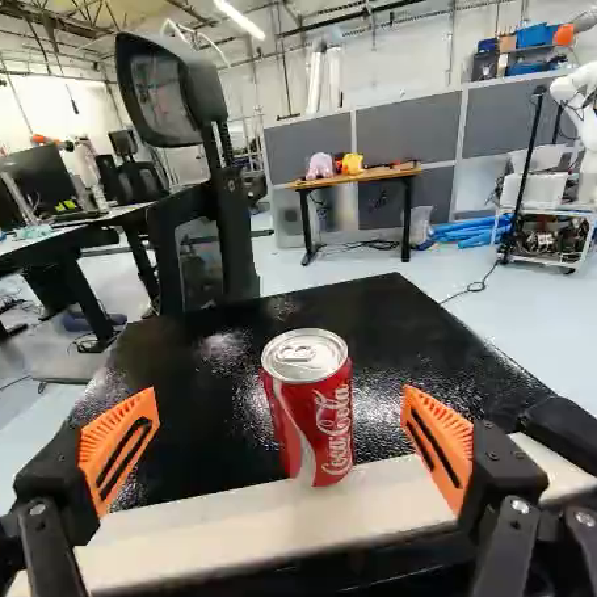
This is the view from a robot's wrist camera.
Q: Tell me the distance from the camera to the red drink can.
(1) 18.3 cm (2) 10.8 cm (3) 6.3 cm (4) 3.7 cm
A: (1)
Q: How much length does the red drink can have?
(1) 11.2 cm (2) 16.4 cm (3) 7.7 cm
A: (1)
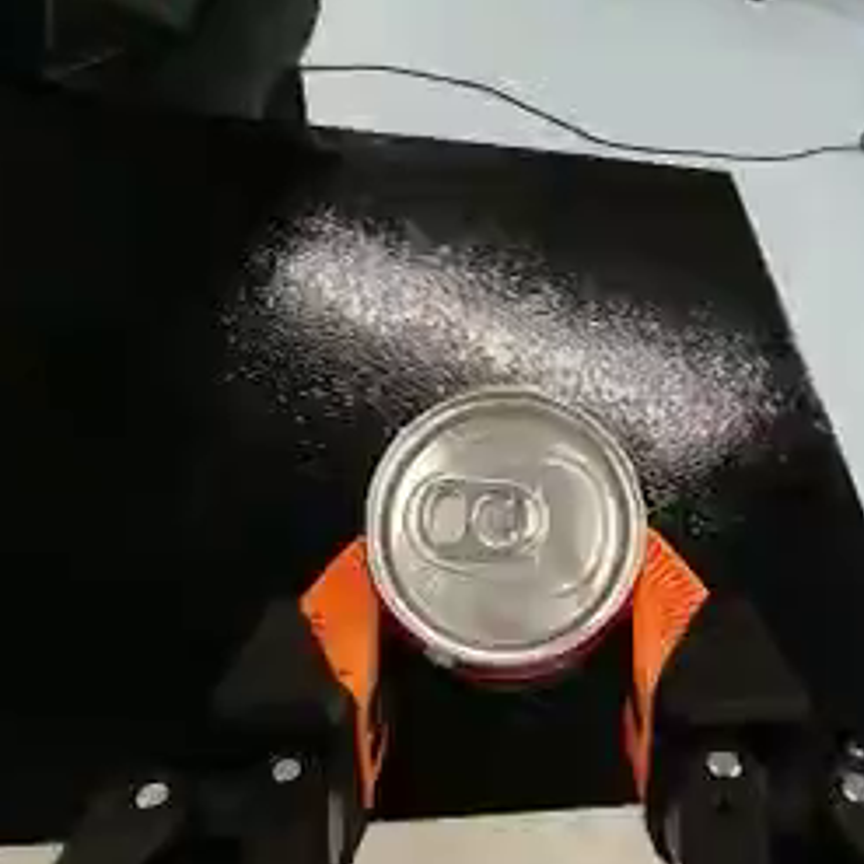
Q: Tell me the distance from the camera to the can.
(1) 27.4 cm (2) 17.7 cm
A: (2)
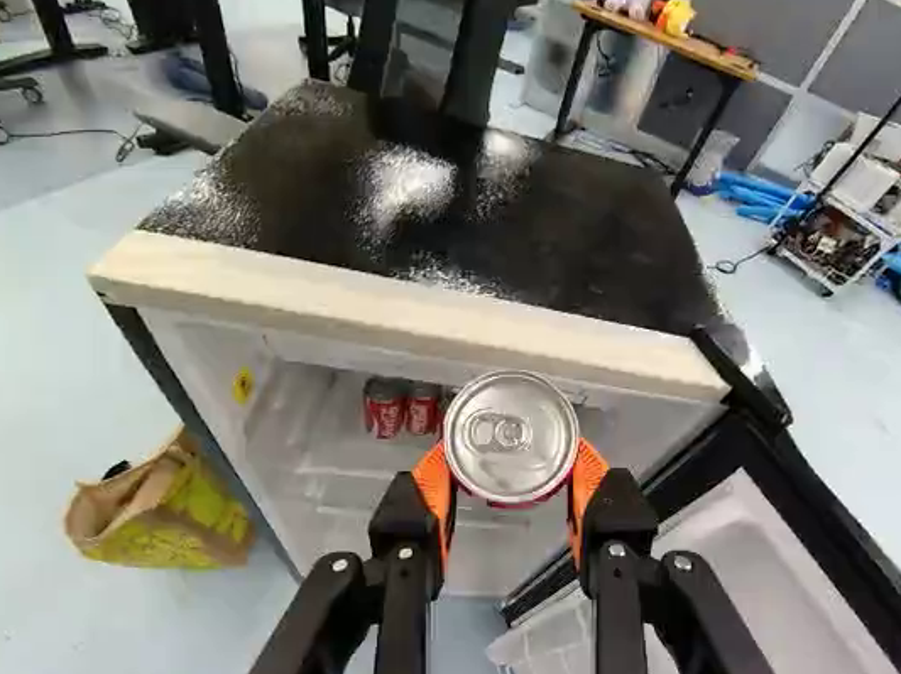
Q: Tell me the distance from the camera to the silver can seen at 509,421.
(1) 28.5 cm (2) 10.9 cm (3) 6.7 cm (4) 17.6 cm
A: (4)
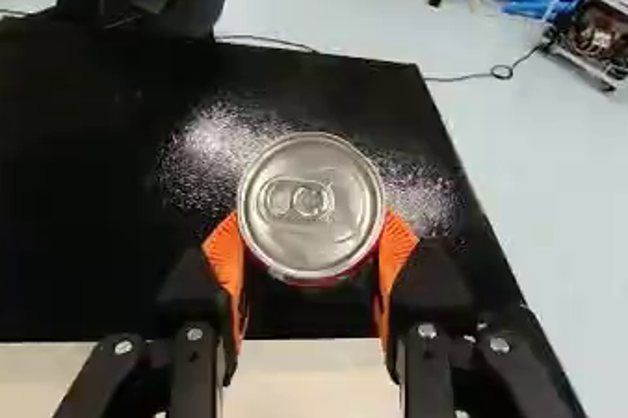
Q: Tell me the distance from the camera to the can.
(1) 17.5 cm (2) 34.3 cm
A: (1)
